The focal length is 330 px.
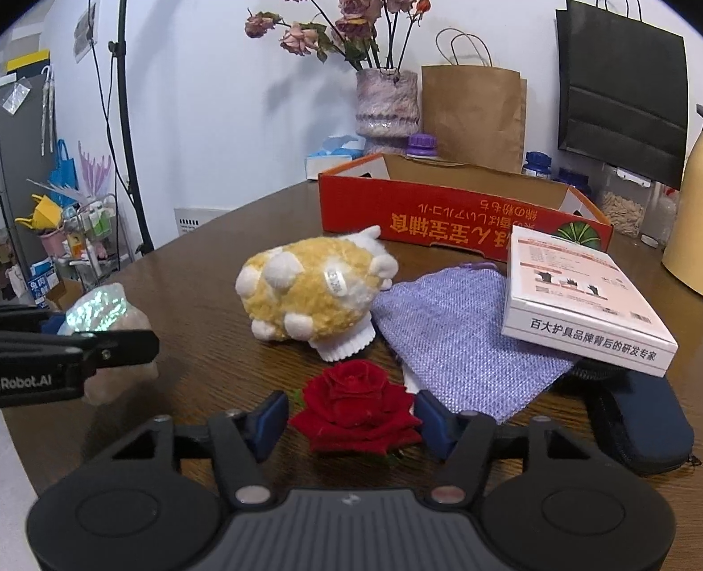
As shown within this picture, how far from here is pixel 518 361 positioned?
0.450 ft

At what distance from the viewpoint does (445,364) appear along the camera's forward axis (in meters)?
0.15

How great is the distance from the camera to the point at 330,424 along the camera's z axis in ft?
0.38

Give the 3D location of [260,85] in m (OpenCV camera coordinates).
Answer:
(-0.250, -0.568, 0.785)

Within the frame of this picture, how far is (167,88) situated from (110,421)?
1232 mm

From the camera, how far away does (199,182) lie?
1054mm

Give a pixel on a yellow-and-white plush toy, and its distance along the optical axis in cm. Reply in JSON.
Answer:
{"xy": [306, 292], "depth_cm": 15.3}

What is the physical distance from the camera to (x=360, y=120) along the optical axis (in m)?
0.61

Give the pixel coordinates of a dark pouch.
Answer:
[640, 421]

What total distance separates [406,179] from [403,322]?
410mm

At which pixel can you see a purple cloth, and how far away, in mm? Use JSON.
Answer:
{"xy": [454, 328], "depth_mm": 173}

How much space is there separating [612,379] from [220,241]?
411mm

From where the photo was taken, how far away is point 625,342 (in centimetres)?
11.2

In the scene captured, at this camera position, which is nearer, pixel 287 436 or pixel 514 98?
pixel 287 436

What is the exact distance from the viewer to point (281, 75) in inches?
29.45

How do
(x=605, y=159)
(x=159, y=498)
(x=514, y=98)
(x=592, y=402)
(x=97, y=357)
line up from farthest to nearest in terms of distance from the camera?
(x=514, y=98), (x=605, y=159), (x=592, y=402), (x=97, y=357), (x=159, y=498)

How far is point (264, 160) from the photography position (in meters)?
0.90

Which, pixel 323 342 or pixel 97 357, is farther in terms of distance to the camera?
pixel 323 342

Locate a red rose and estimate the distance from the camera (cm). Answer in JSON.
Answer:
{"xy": [355, 407], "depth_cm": 11.8}

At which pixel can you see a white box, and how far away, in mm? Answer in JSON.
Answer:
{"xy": [578, 292], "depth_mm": 140}

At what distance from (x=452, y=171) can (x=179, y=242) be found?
1.387 feet

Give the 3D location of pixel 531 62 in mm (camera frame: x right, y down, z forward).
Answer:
(359, -468, 488)
